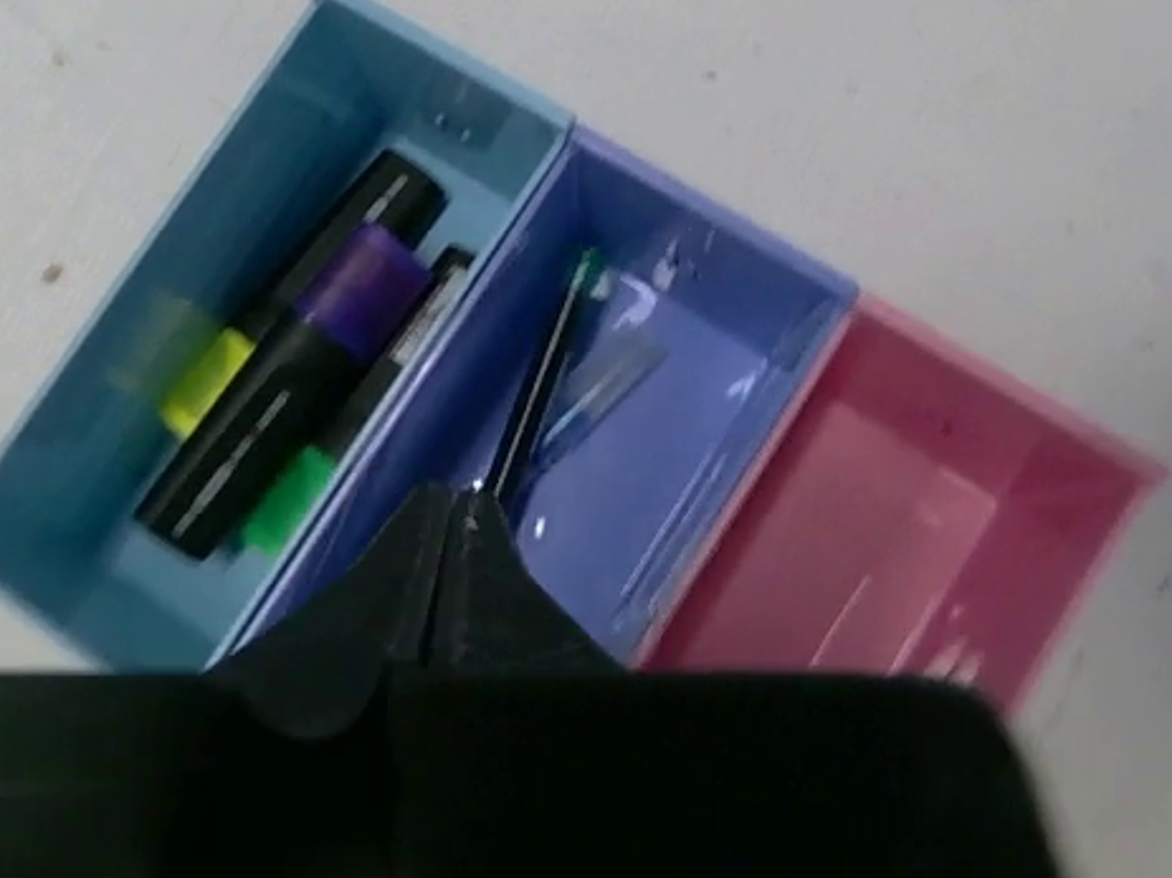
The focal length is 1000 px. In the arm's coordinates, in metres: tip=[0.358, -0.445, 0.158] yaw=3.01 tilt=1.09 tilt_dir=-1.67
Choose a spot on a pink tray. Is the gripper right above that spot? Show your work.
Pink tray: at (917, 530)
Spot straight below the gripper: (510, 556)
Offset right in the picture ≈ 0.115 m
Offset up in the picture ≈ 0.007 m
Picture right, in the arm's axes = (cos(yaw), sin(yaw)) = (cos(3.01), sin(3.01)) = (-0.991, 0.131)
Picture up, in the arm's axes = (-sin(yaw), cos(yaw)) = (-0.131, -0.991)
Move = offset right × picture right + offset up × picture up = 0.115 × (-0.991, 0.131) + 0.007 × (-0.131, -0.991) = (-0.115, 0.008) m
New position = tip + move = (0.358, -0.445) + (-0.115, 0.008) = (0.243, -0.437) m
Length of the move = √((-0.115)² + 0.008²) = 0.115 m
Lined up (within 0.02 m)? 0.115 ≥ 0.02, so no
